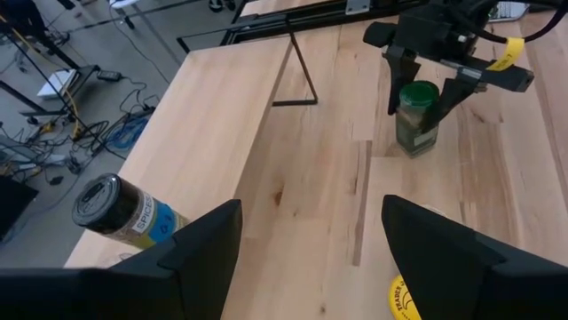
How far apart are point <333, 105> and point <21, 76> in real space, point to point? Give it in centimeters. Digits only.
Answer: 389.9
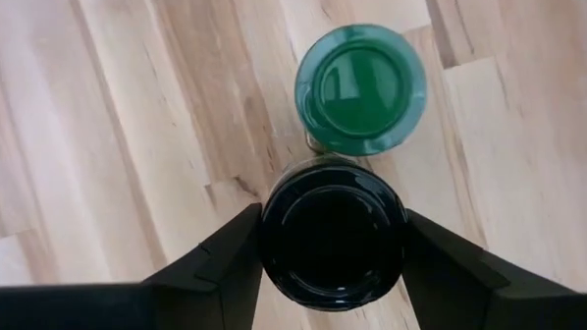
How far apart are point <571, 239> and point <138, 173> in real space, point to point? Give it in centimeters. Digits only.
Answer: 30.3
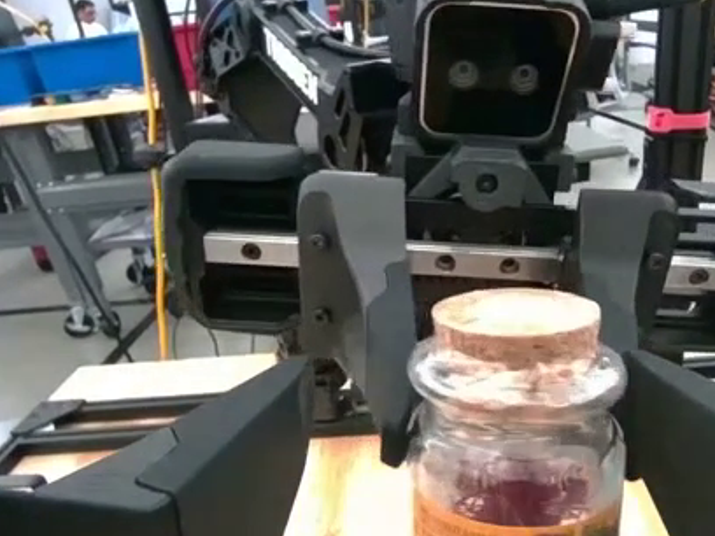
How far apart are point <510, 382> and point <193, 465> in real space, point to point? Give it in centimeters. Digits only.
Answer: 4.8
